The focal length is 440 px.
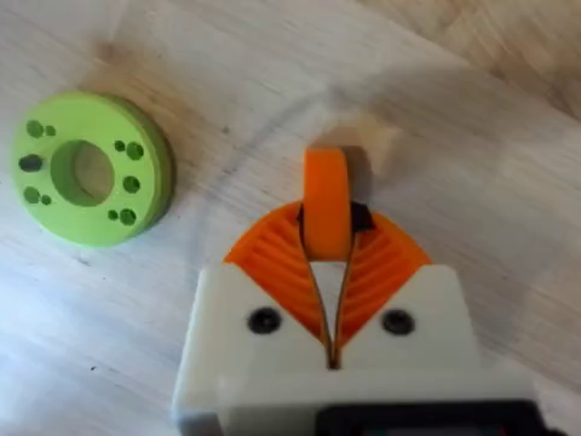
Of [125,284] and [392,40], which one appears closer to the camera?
[392,40]

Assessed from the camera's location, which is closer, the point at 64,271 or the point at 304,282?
the point at 304,282

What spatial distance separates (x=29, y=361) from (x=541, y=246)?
0.339 m

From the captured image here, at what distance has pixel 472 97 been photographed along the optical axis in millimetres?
245

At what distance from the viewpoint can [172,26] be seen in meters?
0.264

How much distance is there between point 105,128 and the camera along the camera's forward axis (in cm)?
25.9

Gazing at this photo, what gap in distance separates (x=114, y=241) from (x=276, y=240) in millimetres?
136

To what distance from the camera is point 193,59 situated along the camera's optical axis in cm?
26.5

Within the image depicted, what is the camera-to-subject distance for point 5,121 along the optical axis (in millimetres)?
289

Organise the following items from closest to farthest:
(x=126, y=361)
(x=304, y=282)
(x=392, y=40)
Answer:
(x=304, y=282)
(x=392, y=40)
(x=126, y=361)

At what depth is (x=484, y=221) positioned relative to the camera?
25.5cm

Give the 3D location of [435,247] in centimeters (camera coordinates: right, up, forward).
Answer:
(8.7, -1.8, 26.2)

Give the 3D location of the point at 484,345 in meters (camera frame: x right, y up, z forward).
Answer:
(0.120, -0.079, 0.267)

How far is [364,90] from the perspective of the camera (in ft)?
0.831

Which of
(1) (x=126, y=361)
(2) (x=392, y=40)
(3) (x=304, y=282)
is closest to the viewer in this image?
(3) (x=304, y=282)

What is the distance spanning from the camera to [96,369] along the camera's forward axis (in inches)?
12.13

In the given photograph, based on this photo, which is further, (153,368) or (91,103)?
(153,368)

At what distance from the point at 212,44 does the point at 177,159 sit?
0.234 feet

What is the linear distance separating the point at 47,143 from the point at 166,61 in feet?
0.272

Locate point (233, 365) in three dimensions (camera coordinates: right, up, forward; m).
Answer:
(-0.016, -0.041, 0.126)

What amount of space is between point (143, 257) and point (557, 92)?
266 mm

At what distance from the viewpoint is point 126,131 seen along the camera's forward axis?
25.6cm

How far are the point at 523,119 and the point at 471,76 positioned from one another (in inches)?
1.51
